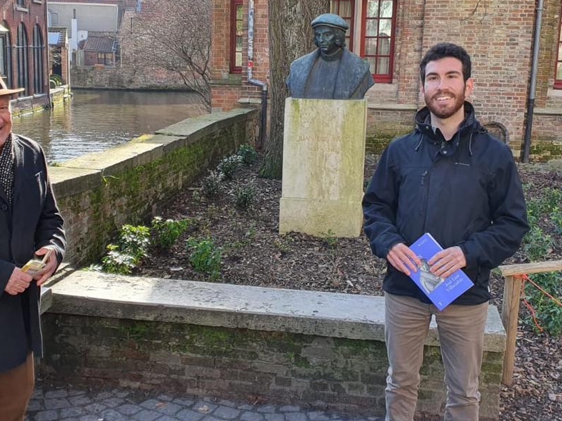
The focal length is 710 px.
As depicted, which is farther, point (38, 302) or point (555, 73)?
point (555, 73)

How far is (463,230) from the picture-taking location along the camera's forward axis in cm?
318

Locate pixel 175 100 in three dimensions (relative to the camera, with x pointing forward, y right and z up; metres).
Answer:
(43.33, -6.44, 6.72)

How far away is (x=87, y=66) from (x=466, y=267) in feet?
174

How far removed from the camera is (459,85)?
3.20 meters

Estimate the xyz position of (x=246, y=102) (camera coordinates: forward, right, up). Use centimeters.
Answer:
(1419, -68, 215)

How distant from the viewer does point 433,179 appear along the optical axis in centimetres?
320

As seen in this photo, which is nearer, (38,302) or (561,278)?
(38,302)

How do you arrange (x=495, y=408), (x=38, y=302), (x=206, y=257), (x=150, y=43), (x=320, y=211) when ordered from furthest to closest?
(x=150, y=43) → (x=320, y=211) → (x=206, y=257) → (x=495, y=408) → (x=38, y=302)

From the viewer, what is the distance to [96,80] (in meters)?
51.1

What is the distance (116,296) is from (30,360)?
1.24 metres

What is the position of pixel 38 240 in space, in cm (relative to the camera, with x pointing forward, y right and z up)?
(325, -112, -14)

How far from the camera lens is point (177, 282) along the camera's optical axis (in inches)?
189

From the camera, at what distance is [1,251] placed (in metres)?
2.98

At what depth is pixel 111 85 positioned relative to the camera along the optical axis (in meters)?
51.2

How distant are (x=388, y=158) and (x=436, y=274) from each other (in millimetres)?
615

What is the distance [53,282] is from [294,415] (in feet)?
5.83

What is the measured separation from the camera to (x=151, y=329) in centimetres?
443

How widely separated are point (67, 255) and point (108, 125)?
2214 cm

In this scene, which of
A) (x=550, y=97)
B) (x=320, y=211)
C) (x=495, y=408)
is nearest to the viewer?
(x=495, y=408)

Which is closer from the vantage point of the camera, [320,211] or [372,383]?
[372,383]

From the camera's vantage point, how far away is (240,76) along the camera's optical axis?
48.0 feet

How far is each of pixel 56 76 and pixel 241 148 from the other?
33.8 meters
